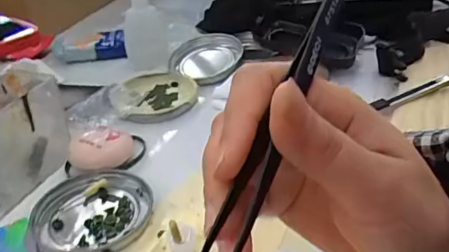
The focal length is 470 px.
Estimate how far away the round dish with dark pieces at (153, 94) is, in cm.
45.0
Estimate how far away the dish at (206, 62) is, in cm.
49.8
